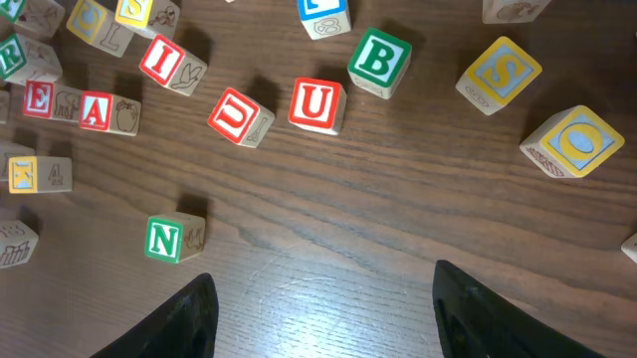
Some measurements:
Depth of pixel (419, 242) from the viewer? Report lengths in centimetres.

22.0 centimetres, roughly.

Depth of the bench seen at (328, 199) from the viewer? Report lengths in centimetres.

23.5 centimetres, roughly.

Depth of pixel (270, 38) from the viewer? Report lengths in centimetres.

24.5 centimetres, roughly.

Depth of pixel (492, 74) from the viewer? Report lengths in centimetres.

18.2 centimetres, roughly.

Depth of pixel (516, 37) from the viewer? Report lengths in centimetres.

20.6 centimetres, roughly.

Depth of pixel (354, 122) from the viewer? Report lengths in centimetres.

23.0 centimetres, roughly.

